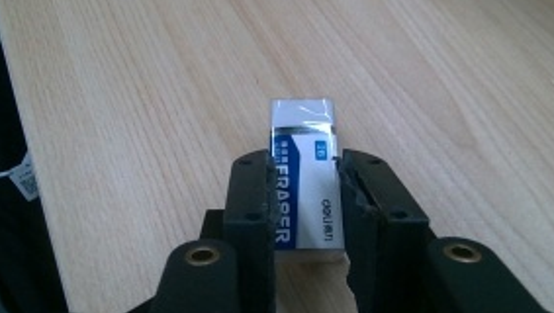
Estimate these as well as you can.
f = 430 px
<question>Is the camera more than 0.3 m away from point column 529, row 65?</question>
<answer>No.</answer>
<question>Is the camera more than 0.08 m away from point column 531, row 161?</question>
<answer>Yes.</answer>
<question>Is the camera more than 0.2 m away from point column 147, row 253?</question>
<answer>No.</answer>
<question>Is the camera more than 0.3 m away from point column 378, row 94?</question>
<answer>No.</answer>
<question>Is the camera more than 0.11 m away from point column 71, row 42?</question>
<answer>Yes.</answer>
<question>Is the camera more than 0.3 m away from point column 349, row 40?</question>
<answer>No.</answer>
